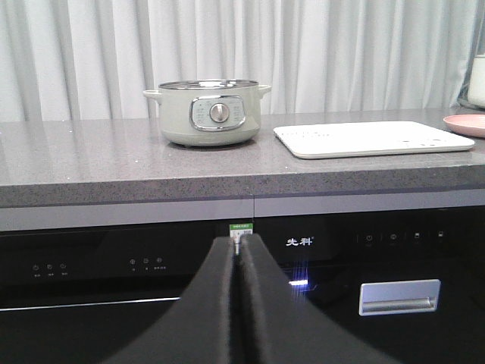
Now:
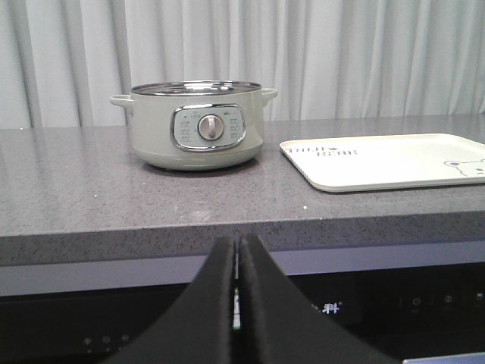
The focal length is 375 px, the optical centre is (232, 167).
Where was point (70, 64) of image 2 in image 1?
[104, 67]
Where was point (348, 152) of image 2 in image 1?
[326, 135]
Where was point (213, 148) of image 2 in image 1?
[221, 128]
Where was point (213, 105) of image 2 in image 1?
[221, 96]
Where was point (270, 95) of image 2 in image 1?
[266, 89]
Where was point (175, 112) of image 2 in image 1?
[193, 102]
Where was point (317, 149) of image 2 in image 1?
[303, 133]
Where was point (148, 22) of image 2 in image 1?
[168, 32]
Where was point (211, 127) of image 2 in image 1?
[220, 112]
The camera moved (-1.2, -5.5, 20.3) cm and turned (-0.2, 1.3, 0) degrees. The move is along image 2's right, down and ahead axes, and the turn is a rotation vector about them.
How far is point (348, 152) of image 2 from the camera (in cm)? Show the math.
In image 1: (326, 135)
Lens distortion: small
Corrected for the turn = (326, 135) rotated by (0.2, -1.3, 0) degrees = (317, 134)
Disparity in x = 317 - 348 = -31 px
Pixels from centre = 317 - 232 = 85 px
Depth = (focal length * move right - pixels from centre * move ahead) / disparity = (375 * (-1.2) - 85 * 20.3) / (-31) = (-450 - 1725.5) / (-31) = -2175.5 / (-31) = 70.2 cm
